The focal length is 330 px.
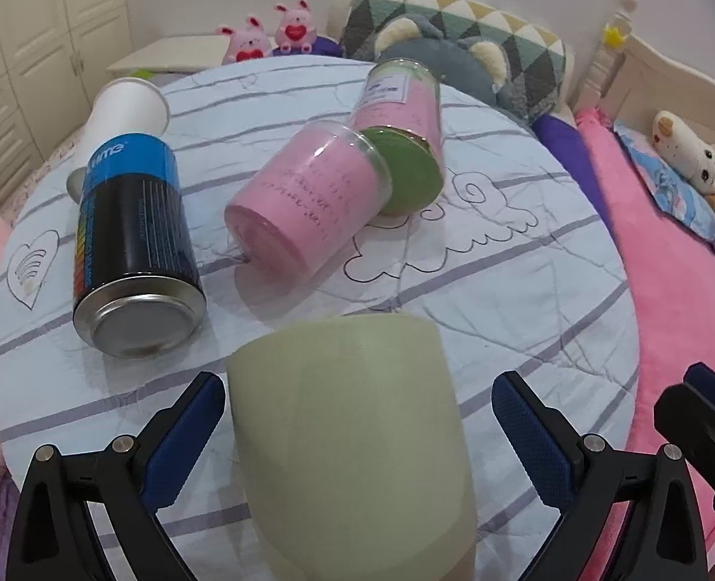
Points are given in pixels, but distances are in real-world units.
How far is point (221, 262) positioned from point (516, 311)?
0.572ft

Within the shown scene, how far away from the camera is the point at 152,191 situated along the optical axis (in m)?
0.13

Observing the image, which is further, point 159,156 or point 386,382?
point 159,156

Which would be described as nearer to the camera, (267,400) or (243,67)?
(267,400)

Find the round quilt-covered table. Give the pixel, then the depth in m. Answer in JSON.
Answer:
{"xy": [496, 303], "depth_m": 0.179}

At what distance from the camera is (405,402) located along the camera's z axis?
84mm

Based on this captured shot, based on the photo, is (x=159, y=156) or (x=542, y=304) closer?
(x=159, y=156)

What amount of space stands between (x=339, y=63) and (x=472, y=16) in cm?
68.1

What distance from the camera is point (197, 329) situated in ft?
0.50

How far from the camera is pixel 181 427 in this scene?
77 millimetres

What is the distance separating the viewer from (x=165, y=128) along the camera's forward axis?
0.21m

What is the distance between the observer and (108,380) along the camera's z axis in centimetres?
12.7

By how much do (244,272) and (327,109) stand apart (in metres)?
0.19

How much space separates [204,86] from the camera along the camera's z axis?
0.928 feet

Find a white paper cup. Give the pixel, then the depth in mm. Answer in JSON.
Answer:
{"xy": [125, 112], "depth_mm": 158}

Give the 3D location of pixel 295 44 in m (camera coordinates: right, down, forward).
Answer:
(-0.162, -0.639, 0.660)

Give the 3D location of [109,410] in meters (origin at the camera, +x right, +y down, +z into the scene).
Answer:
(-0.124, 0.061, 0.119)

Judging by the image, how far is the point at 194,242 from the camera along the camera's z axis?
0.587ft

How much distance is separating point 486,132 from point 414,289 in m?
0.21

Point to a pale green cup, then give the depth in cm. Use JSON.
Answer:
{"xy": [353, 440], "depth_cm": 7.7}
